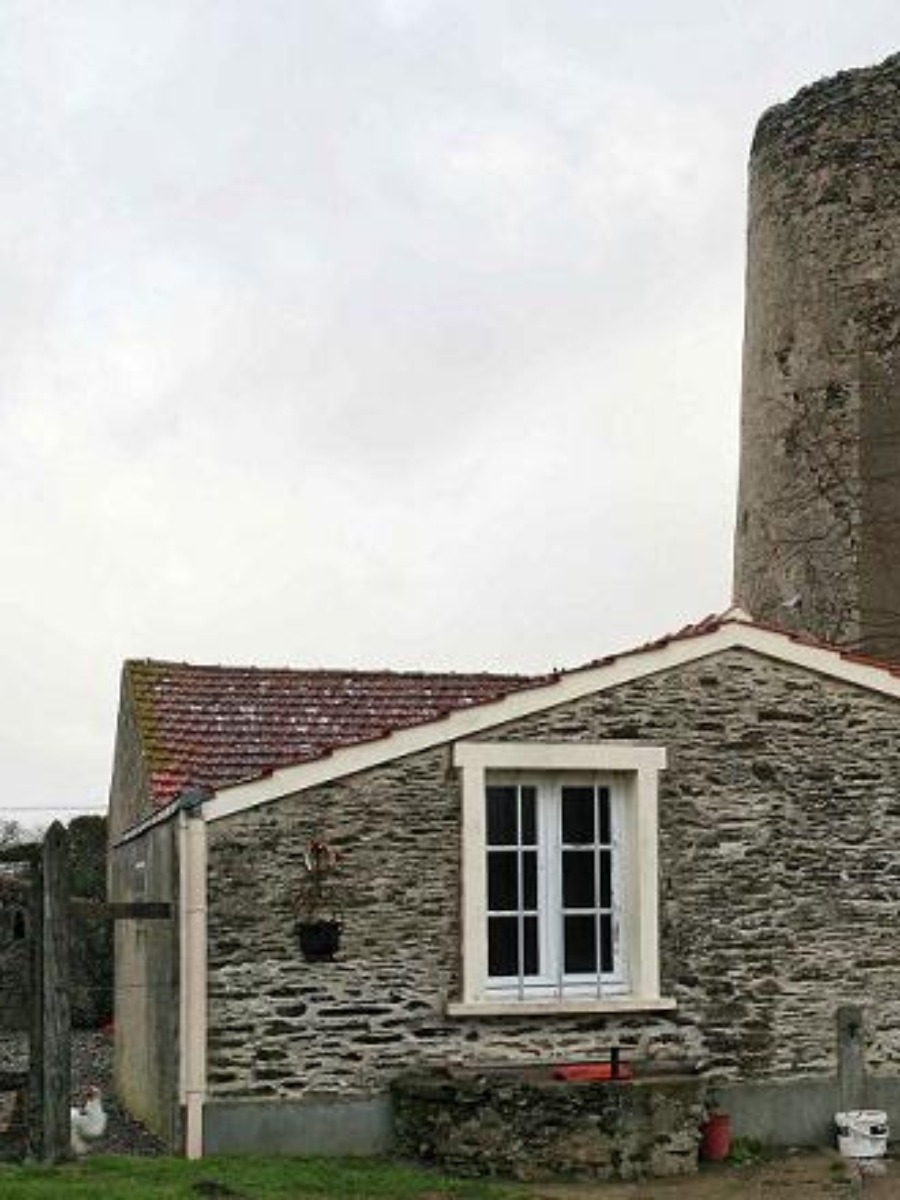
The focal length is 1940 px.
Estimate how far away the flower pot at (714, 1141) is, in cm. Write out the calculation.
Edges: (718, 1111), (715, 1164)
True size ≈ 36.2 cm
Size in the image = √((718 - 715)² + (1164 - 1111)²) = 53 px
Depth = focal length · true size / size in the image = 1940 · 36.2 / 53 = 1325.1 cm
